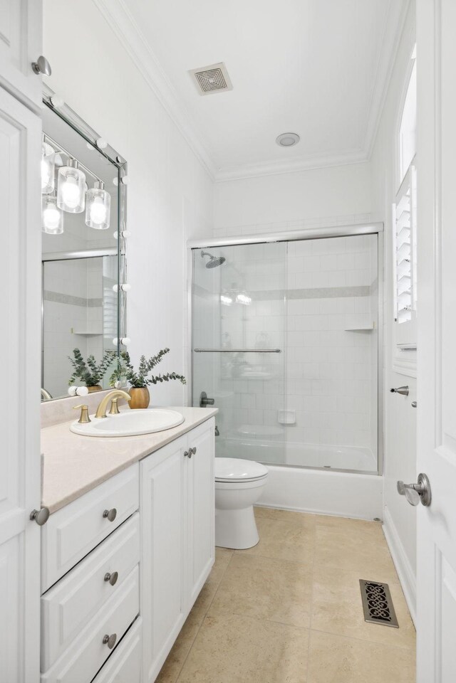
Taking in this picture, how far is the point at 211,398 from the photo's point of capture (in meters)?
2.83

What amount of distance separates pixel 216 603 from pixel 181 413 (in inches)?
33.6

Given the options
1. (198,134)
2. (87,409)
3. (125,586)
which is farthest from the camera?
(198,134)

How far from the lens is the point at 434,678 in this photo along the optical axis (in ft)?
2.27

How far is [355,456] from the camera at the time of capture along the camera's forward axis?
2.67 m

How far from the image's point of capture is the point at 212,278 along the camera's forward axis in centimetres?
285

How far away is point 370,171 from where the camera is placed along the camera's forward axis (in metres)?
2.99

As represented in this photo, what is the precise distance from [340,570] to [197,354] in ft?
5.32

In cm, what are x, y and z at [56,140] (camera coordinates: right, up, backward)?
(-67, 79, -146)

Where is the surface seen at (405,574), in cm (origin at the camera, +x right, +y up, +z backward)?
(83, -109, -174)

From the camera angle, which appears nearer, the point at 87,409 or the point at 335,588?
the point at 87,409

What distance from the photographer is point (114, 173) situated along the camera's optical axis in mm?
1832

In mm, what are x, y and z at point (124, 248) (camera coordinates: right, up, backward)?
(-530, 475, -1900)

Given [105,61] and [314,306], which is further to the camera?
[314,306]

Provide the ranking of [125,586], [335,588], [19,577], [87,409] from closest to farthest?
[19,577] → [125,586] → [87,409] → [335,588]

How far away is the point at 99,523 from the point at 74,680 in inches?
11.9

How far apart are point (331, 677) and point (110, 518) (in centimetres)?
104

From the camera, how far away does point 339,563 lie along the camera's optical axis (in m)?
1.97

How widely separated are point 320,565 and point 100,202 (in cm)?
213

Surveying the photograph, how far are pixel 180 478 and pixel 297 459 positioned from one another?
154 centimetres

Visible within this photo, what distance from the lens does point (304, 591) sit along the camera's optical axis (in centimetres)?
174

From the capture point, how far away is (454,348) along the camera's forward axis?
0.60m

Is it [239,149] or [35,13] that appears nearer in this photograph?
[35,13]
